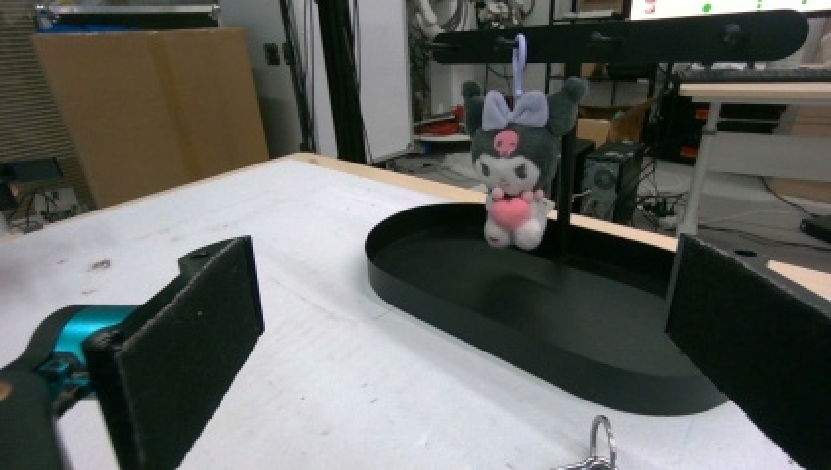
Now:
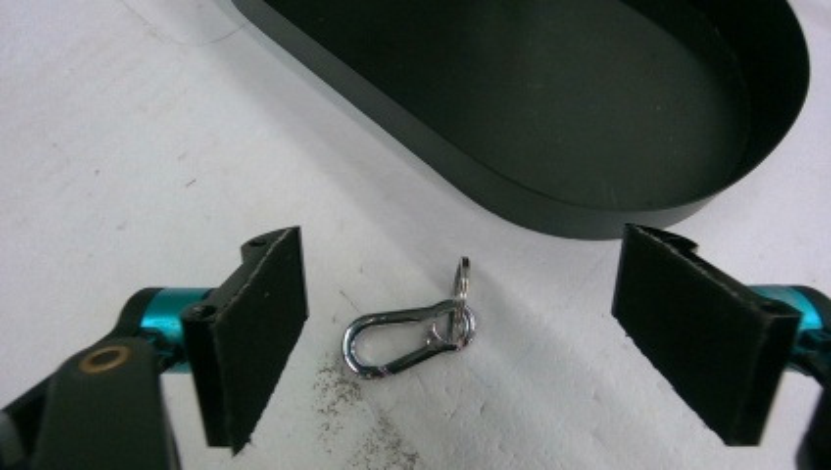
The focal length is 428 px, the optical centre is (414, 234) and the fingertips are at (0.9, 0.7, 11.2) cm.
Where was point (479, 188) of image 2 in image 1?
[583, 385]
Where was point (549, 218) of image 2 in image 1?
[640, 399]
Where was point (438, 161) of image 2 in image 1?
[549, 371]
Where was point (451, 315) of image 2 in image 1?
[599, 468]
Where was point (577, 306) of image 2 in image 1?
[688, 461]
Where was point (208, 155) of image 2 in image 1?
[384, 383]
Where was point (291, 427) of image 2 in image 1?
out of view
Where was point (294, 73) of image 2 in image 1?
[431, 332]
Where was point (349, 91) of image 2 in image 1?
[477, 335]
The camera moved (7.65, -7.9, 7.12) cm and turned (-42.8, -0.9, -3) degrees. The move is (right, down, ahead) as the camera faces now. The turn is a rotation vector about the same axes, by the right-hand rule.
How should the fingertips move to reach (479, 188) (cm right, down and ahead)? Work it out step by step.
In image 1: (583, 385)
Lens distortion: small
Corrected for the turn = (583, 385) rotated by (42.8, 0.9, 3) degrees = (595, 59)
Shift in y = 59 − 188 = -129 px
Pixels from centre = 59 − 234 = -175 px
Depth = (focal length × move down − pixels from centre × move ahead) ÷ shift = (428 × (-7.9) − (-175) × 7.12) ÷ (-129) = (-3381.2 − (-1246)) ÷ (-129) = -2135.2 ÷ (-129) = 16.6 cm
Right of the camera = (x − centre x) × depth ÷ focal length = (479 − 414) × 16.6 ÷ 428 = 2.5 cm
Down from the camera = (y − centre y) × depth ÷ focal length = (188 − 234) × 16.6 ÷ 428 = -1.8 cm
From the fingertips = (right, down, depth) − fingertips = (2.5, -1.8, 16.6) − (0.9, 0.7, 11.2) = (1.6, -2.5, 5.4) cm
Between the fingers? no
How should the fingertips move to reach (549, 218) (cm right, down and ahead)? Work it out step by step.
In image 1: (640, 399)
Lens distortion: small
Corrected for the turn = (640, 399) rotated by (42.8, 0.9, 3) degrees = (647, 76)
Shift in y = 76 − 218 = -142 px
Pixels from centre = 76 − 234 = -158 px
Depth = (focal length × move down − pixels from centre × move ahead) ÷ shift = (428 × (-7.9) − (-158) × 7.12) ÷ (-142) = (-3381.2 − (-1124.96)) ÷ (-142) = -2256.24 ÷ (-142) = 15.9 cm
Right of the camera = (x − centre x) × depth ÷ focal length = (549 − 414) × 15.9 ÷ 428 = 5.0 cm
Down from the camera = (y − centre y) × depth ÷ focal length = (218 − 234) × 15.9 ÷ 428 = -0.6 cm
From the fingertips = (right, down, depth) − fingertips = (5.0, -0.6, 15.9) − (0.9, 0.7, 11.2) = (4.1, -1.3, 4.7) cm
Between the fingers? no
